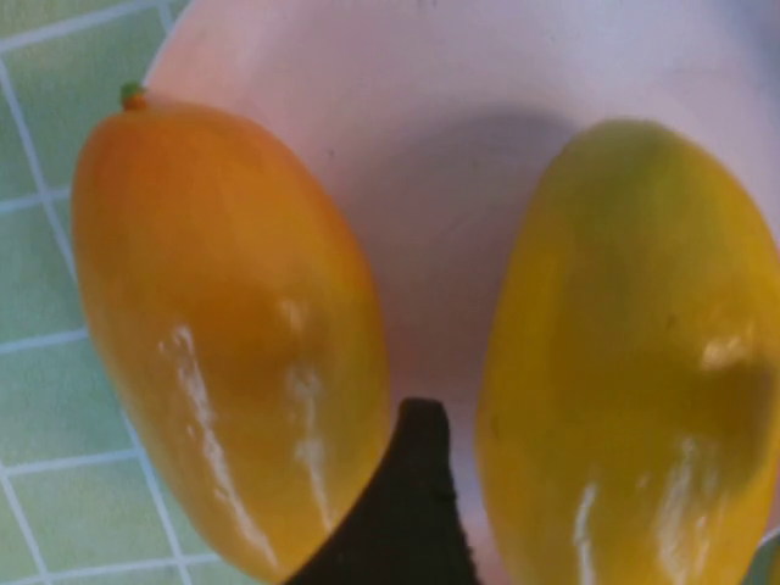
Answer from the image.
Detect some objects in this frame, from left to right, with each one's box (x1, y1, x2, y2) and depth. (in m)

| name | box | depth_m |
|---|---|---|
| orange mango | [72, 91, 390, 583] | 0.139 |
| white plate | [149, 0, 780, 585] | 0.183 |
| yellow mango | [477, 119, 780, 585] | 0.117 |

